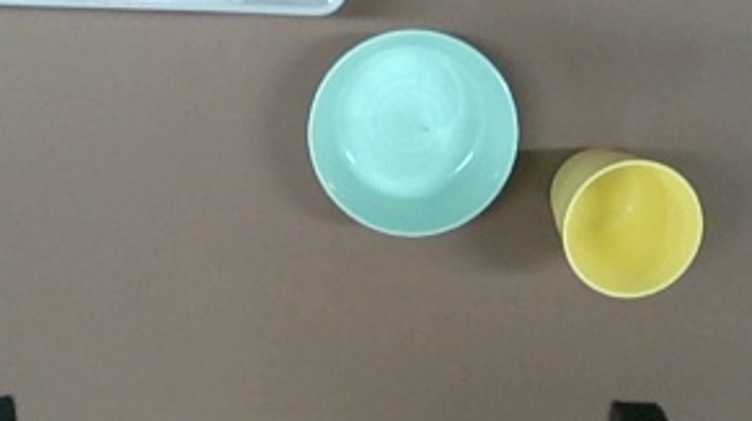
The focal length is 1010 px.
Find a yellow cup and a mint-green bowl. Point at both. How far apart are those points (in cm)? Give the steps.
Yellow cup: at (629, 215), depth ≈ 58.1 cm
Mint-green bowl: at (414, 112), depth ≈ 60.9 cm
Offset across the image ≈ 13.7 cm
Depth offset = 60.9 − 58.1 = 2.8 cm
Total distance = √(offset across the image² + depth offset²) = √(13.7² + 2.8²) = 14.0 cm
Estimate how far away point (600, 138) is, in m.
0.617
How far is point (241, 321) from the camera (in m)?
0.623
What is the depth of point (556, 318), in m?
0.630
